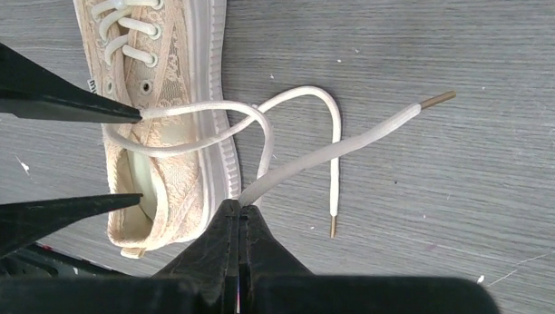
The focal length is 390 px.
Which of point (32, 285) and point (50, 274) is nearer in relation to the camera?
point (32, 285)

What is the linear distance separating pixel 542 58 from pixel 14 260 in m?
0.545

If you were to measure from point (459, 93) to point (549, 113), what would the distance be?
4.4 cm

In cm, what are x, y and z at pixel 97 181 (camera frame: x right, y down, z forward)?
(-17.1, 2.3, 35.8)

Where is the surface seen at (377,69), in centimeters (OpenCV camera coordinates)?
(5.8, -5.1, 23.5)

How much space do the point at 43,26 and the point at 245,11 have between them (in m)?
0.189

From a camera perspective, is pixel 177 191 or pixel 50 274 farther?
pixel 50 274

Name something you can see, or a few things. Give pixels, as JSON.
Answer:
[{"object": "white lace", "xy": [333, 146]}]

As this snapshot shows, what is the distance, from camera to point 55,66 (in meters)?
0.327

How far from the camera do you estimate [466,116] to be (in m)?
0.226

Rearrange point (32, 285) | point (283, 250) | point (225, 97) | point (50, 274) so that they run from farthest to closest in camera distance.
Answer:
point (50, 274), point (225, 97), point (283, 250), point (32, 285)

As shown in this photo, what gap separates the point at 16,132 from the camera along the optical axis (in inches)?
14.93

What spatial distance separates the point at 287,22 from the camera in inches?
9.59

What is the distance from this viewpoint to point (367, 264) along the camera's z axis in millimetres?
283

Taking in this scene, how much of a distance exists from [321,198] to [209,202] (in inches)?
3.09

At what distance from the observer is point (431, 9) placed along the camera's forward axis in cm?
21.4

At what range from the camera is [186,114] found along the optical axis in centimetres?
23.0

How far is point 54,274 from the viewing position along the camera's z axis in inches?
17.09
